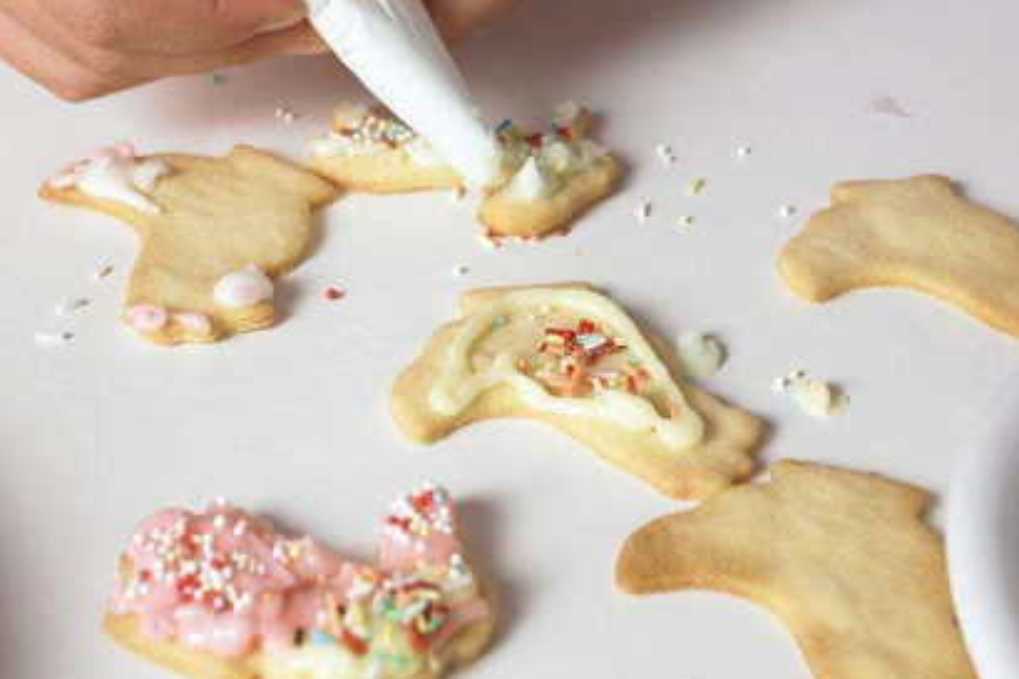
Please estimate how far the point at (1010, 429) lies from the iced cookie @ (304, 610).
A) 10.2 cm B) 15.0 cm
B) 15.0 cm
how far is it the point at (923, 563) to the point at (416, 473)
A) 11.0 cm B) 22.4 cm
A) 11.0 cm
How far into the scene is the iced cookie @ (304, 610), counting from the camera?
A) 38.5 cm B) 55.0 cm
B) 55.0 cm
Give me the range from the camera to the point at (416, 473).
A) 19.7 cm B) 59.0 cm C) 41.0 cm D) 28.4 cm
B) 59.0 cm
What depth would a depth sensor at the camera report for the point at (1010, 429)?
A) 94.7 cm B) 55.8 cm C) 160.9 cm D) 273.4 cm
B) 55.8 cm
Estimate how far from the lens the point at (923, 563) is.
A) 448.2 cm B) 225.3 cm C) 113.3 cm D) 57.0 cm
D) 57.0 cm
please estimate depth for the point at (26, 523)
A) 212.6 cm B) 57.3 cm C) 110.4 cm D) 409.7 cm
B) 57.3 cm
